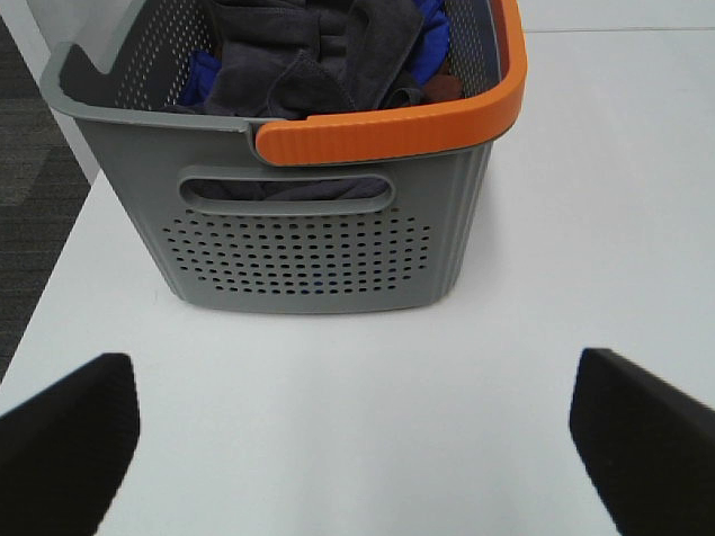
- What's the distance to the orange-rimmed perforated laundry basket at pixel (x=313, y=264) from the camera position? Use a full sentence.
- From the viewpoint of this photo, the orange-rimmed perforated laundry basket at pixel (x=313, y=264) is 365 mm away.
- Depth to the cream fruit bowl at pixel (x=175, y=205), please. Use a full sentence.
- I don't see a cream fruit bowl.
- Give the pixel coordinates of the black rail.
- I can't spot any black rail.
